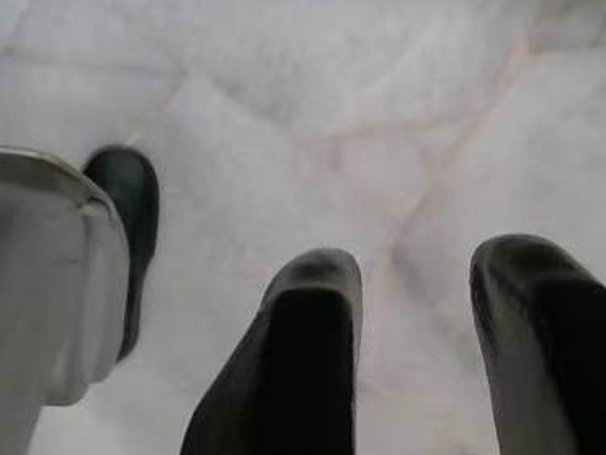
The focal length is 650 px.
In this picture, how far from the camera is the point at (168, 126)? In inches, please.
about 23.5 inches
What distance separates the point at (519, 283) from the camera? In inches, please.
about 3.2 inches
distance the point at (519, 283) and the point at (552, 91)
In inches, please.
about 25.4 inches
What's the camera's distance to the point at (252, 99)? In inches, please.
about 23.9 inches
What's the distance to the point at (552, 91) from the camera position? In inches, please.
about 26.3 inches
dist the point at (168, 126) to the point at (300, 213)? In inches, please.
about 5.8 inches
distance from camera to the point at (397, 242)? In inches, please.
about 26.0 inches
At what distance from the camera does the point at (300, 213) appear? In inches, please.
about 25.0 inches
